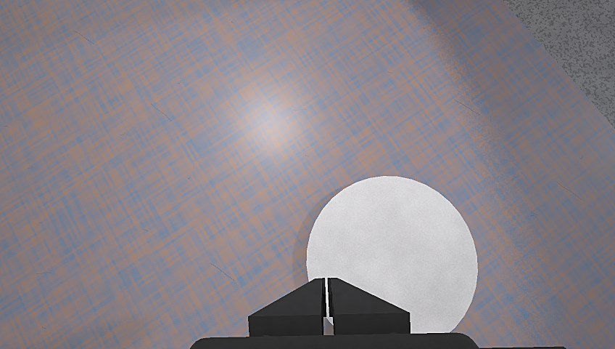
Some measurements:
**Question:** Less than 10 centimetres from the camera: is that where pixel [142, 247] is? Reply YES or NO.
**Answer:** NO

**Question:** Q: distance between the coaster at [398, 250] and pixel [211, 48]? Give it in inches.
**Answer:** Best guess: 7 inches.

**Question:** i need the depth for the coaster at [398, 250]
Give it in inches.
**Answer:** The coaster at [398, 250] sits about 7 inches away.

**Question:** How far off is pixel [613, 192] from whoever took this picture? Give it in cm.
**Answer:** 18 centimetres from the camera.

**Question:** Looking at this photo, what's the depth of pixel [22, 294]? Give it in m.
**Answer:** Roughly 0.18 metres from the viewpoint.

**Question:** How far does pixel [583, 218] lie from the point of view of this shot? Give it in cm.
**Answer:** Depth: 18 centimetres.

